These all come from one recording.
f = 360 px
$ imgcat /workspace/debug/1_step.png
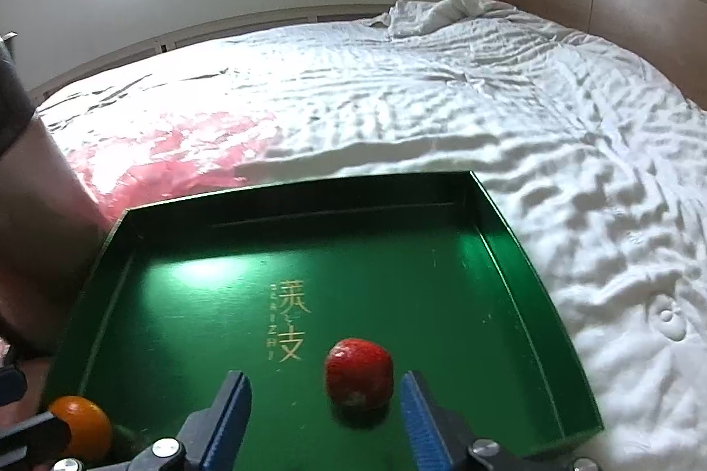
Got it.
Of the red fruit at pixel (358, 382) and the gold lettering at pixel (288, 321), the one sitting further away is the gold lettering.
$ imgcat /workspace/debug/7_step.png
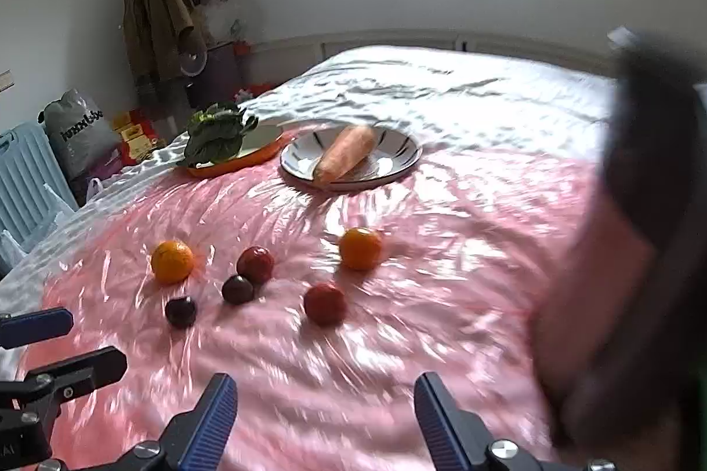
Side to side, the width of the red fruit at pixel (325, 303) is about 3.4 centimetres.
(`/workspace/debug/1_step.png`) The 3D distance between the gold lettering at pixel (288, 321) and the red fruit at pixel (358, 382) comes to 7.4 centimetres.
